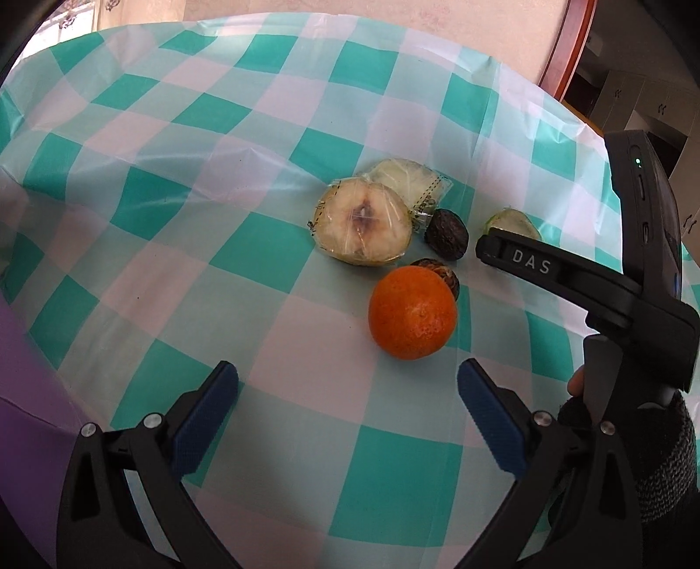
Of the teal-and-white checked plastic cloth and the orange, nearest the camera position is the orange.
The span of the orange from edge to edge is 4 cm.
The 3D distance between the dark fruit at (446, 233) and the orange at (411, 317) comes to 10 cm.
